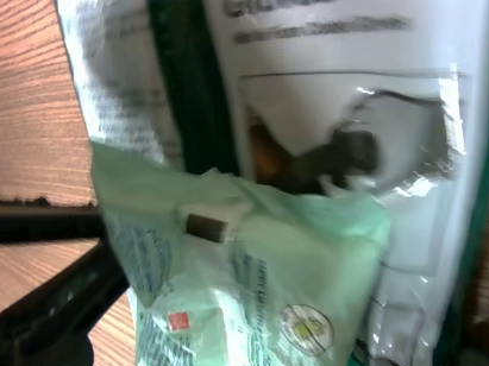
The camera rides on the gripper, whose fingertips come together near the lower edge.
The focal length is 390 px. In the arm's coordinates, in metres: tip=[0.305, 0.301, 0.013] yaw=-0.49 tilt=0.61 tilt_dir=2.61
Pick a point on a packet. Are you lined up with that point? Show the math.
Packet: pixel (248, 259)
Spot straight below the gripper: (280, 344)
Error right in the picture ≈ -0.010 m
Error up in the picture ≈ 0.022 m
Picture right, in the arm's axes = (cos(yaw), sin(yaw)) = (cos(-0.49), sin(-0.49)) = (0.882, -0.471)
Picture up, in the arm's axes = (-sin(yaw), cos(yaw)) = (0.471, 0.882)
Move = error right × picture right + error up × picture up = -0.010 × (0.882, -0.471) + 0.022 × (0.471, 0.882) = (0.002, 0.024) m
Target = tip + move = (0.305, 0.301) + (0.002, 0.024) = (0.307, 0.325) m
Distance to move = √(0.002² + 0.024²) = 0.024 m
Lined up (within 0.02 m)? 0.024 ≥ 0.02, so no
